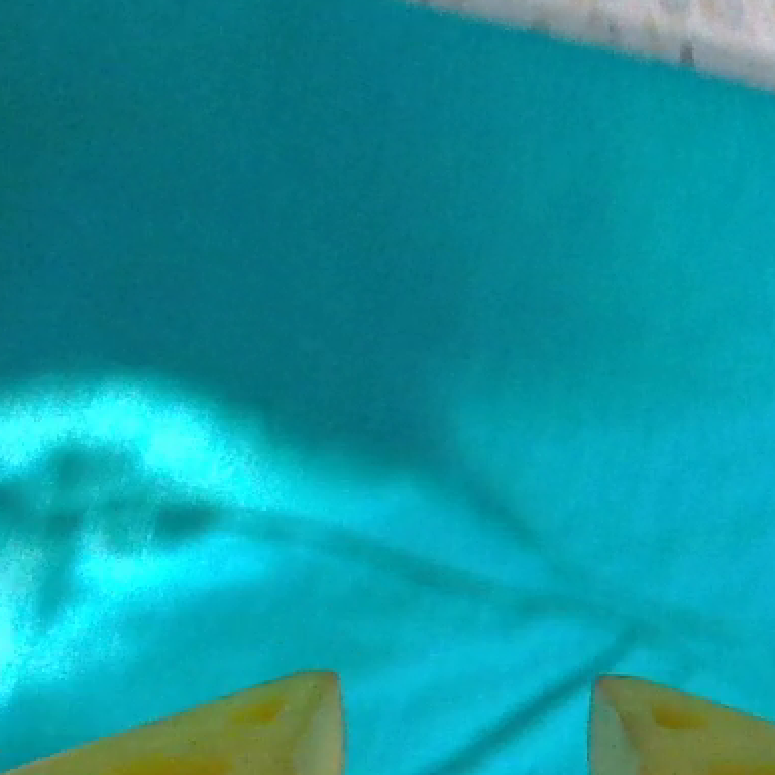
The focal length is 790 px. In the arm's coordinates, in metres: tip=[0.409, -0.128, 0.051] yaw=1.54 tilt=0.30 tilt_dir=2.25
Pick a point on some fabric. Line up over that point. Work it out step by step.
Fabric: at (285, 319)
Going straight down, the gripper lands at: (412, 573)
Error right in the image ≈ -0.018 m
Error up in the image ≈ 0.043 m
Image right, in the arm's axes = (cos(yaw), sin(yaw)) = (cos(1.54), sin(1.54)) = (0.031, 1.000)
Image up, in the arm's axes = (-sin(yaw), cos(yaw)) = (-1.000, 0.031)
Move = error right × image right + error up × image up = -0.018 × (0.031, 1.000) + 0.043 × (-1.000, 0.031) = (-0.044, -0.017) m
Goal = tip + move = (0.409, -0.128) + (-0.044, -0.017) = (0.365, -0.145) m
Length of the move = √((-0.044)² + (-0.017)²) = 0.047 m
Already lined up (within 0.02 m)? 0.047 ≥ 0.02, so no
